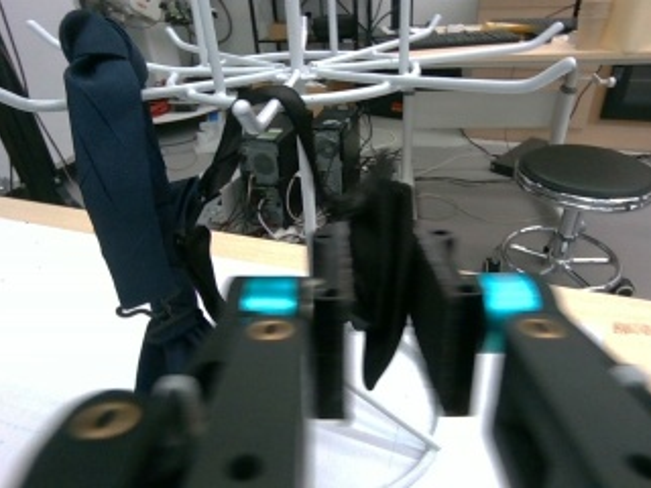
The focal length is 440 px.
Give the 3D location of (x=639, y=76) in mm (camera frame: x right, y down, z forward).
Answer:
(1471, -786, 2027)

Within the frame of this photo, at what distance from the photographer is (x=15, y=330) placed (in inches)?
14.27

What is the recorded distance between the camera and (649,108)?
6.862 feet

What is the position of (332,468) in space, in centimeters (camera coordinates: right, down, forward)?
(0.4, 12.6, 24.7)

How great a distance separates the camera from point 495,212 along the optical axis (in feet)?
5.765

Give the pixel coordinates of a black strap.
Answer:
(287, 104)

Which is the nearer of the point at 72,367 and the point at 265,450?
the point at 265,450

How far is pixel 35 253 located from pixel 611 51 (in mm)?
1376

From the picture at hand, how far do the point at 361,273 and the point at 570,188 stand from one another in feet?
3.436

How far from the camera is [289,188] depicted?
1688 millimetres

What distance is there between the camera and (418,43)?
1321 mm

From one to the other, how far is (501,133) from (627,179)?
1.467 m

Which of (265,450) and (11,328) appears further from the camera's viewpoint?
(11,328)

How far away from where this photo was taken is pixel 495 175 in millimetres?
2043

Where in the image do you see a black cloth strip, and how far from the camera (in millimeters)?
(383, 267), 98 millimeters

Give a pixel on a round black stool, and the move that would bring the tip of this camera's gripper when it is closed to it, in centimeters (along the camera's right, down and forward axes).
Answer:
[595,177], offset (62.1, -16.1, 90.8)

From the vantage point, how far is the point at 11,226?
51.6 cm

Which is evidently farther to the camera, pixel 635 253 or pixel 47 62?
pixel 47 62

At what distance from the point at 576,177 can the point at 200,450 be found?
116.3cm

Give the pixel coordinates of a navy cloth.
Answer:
(119, 165)

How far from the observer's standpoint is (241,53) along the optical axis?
10.662 feet
